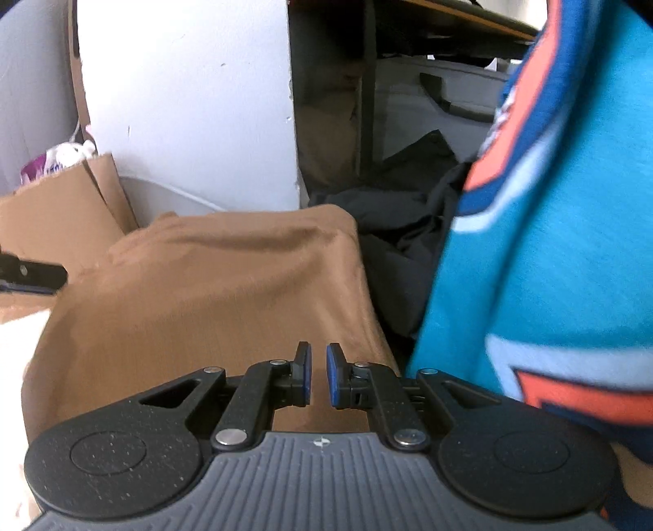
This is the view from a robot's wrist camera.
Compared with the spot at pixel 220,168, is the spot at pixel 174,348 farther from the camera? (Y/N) N
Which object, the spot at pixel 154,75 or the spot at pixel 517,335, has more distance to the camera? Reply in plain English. the spot at pixel 154,75
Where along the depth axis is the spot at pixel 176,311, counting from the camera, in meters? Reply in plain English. Somewhere near 0.201 m.
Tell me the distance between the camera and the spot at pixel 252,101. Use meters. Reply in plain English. Depth: 0.279 m.
